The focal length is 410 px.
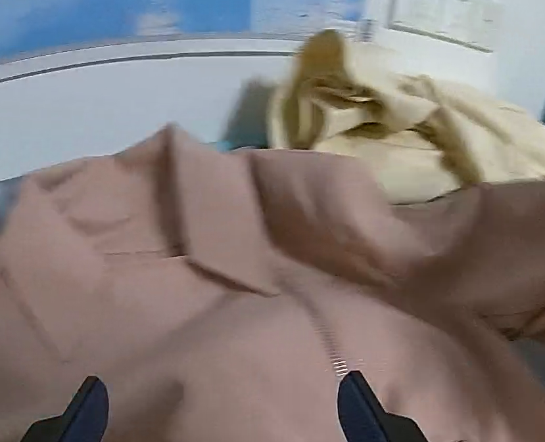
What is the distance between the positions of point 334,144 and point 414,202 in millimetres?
96

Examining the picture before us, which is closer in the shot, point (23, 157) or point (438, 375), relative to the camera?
point (438, 375)

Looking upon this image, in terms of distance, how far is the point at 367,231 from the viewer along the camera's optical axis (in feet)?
0.945

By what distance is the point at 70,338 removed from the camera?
20.3 centimetres

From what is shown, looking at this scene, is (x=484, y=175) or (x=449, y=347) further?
(x=484, y=175)

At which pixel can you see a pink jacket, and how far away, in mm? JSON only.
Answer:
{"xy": [207, 351], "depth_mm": 205}

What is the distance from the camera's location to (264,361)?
0.688ft

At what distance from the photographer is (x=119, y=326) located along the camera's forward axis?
21.6cm

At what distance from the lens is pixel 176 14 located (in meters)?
0.309

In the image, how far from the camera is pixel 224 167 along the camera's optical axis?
1.034 ft

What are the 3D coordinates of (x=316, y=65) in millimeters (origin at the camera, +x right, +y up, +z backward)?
(40, 132, -324)

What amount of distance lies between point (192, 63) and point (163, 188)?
0.399 ft

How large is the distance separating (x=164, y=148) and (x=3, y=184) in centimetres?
14.8

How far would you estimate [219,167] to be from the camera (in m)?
0.314

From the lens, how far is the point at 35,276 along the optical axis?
0.240 meters

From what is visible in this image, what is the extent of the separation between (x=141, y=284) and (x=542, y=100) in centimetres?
86.6

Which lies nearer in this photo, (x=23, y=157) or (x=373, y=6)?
(x=23, y=157)

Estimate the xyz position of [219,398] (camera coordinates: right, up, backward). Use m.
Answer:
(-0.025, -0.088, -0.185)
